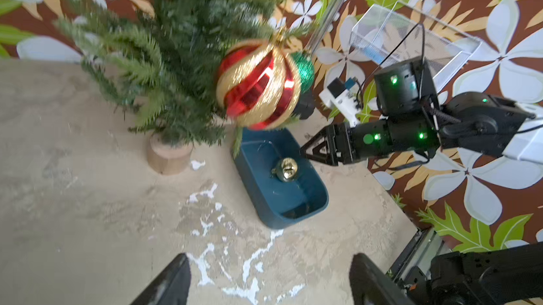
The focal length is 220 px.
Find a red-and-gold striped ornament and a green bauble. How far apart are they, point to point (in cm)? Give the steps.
Red-and-gold striped ornament: at (258, 85), depth ≈ 17.1 cm
Green bauble: at (302, 59), depth ≈ 30.5 cm
Gap across the image ≈ 8.6 cm
Depth gap = 30.5 - 17.1 = 13.4 cm
Total distance = √(gap across the image² + depth gap²) = √(8.6² + 13.4²) = 15.9 cm
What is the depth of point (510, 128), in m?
0.25
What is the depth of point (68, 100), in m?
0.43
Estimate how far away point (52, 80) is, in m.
0.44
